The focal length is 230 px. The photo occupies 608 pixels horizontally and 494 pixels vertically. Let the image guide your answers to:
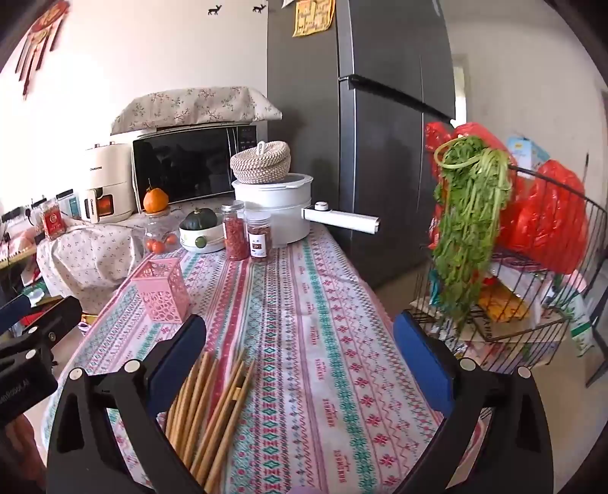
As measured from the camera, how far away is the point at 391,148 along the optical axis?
74.4cm

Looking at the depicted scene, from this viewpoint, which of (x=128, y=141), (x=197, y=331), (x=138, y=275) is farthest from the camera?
(x=128, y=141)

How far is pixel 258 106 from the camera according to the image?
0.725 m

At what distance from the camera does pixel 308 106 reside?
77.9cm

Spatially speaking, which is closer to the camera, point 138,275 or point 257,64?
point 138,275

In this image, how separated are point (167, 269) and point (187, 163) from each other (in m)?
0.475

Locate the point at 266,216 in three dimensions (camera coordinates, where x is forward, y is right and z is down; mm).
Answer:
(564, -81, -85)

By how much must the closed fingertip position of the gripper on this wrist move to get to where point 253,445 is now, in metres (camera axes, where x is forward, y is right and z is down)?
(0.058, -0.052, 0.177)

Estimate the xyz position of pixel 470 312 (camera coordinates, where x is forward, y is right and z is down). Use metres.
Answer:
(0.246, 0.229, 0.082)

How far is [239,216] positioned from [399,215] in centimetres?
64.8

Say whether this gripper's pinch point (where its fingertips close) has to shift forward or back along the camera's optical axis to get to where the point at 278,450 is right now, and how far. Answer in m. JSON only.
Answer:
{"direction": "forward", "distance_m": 0.054}

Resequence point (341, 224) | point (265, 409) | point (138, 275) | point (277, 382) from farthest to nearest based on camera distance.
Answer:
point (341, 224)
point (138, 275)
point (277, 382)
point (265, 409)

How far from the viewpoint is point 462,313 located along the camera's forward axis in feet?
0.792

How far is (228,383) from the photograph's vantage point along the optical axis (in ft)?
0.876

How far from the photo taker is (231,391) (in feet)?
0.835

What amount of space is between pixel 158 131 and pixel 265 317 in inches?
27.20

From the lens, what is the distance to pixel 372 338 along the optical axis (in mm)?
343

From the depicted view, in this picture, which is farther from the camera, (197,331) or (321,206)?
(321,206)

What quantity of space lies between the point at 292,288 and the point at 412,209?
728 mm

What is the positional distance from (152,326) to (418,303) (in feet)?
1.886

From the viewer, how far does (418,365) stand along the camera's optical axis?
0.079 meters

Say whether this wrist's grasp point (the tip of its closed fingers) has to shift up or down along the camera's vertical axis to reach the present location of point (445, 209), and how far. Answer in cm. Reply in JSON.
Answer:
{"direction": "up", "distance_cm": 8.6}

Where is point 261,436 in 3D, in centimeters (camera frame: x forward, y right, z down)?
(20.0, -4.4, 20.8)

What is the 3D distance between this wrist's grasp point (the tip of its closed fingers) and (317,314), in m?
0.300

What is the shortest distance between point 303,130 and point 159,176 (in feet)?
1.885

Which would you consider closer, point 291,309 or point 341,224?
point 291,309

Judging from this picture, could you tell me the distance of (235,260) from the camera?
2.016 feet
